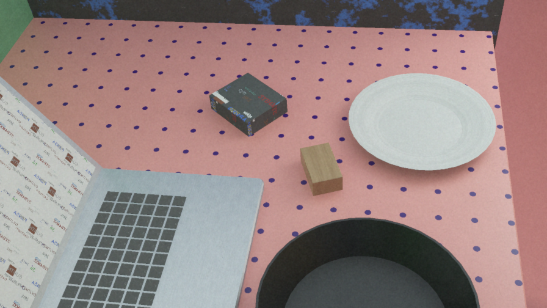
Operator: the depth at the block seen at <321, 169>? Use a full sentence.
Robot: The block seen at <321, 169> lies at roughly 0.884 m from the camera.
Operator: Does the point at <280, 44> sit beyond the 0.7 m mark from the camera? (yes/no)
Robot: Yes
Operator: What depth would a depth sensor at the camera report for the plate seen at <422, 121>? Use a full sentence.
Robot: In camera coordinates, the plate seen at <422, 121> has a depth of 0.969 m.
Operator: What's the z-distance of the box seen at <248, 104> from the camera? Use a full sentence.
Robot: The box seen at <248, 104> is at a depth of 0.987 m.
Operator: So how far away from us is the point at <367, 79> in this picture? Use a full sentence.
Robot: The picture puts the point at <367, 79> at a depth of 1.054 m.
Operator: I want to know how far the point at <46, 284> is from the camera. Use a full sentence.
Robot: The camera is separated from the point at <46, 284> by 0.798 m.
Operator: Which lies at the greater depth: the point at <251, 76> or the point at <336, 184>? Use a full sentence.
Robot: Ranking the point at <251, 76> and the point at <336, 184> by depth, the farther comes out as the point at <251, 76>.
